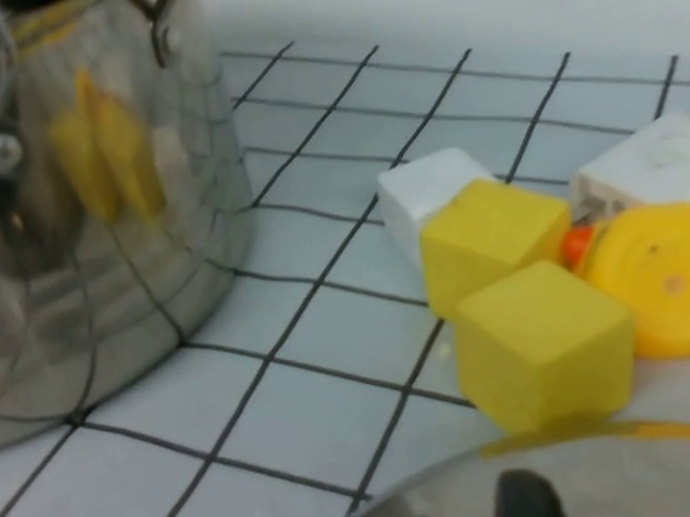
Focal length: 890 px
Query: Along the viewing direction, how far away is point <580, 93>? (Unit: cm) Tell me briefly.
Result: From where the picture was taken, point <580, 93> is about 42.7 cm away.
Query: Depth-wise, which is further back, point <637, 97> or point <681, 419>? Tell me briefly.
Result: Of the pair point <637, 97> and point <681, 419>, the one farther out is point <637, 97>.
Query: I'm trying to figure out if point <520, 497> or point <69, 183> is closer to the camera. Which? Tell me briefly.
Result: Of point <69, 183> and point <520, 497>, the one nearer the lens is point <520, 497>.
